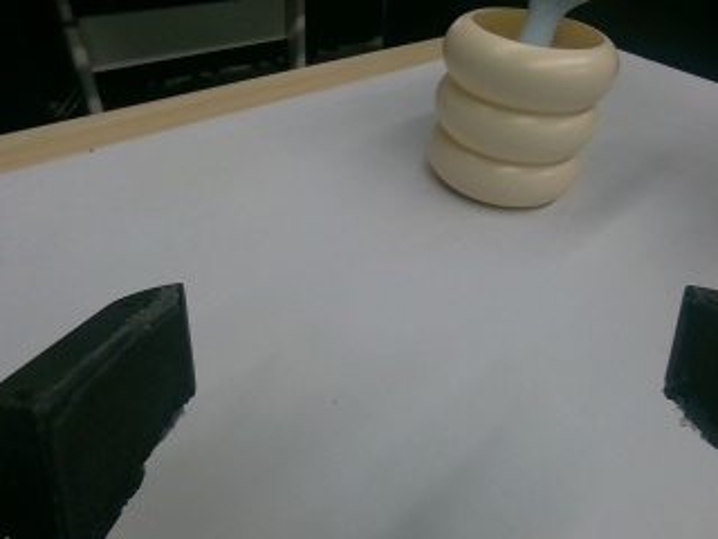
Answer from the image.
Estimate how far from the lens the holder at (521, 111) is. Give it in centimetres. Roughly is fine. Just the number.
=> 27
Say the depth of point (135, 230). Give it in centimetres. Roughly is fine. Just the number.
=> 27
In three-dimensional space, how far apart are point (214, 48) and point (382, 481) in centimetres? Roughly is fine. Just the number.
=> 179
